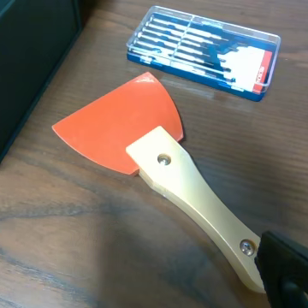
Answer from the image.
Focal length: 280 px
I want to know how far the packet at column 206, row 52 is from the camera. Measure in cm. Return JSON.
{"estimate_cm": 27.0}
At what distance from the camera does pixel column 184, row 168 appear? Measure in cm. Return JSON.
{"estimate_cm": 19.6}
Quick check: how far is the packet at column 206, row 52 from pixel column 54, row 258? Measure in cm. Return JSON.
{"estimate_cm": 22.2}
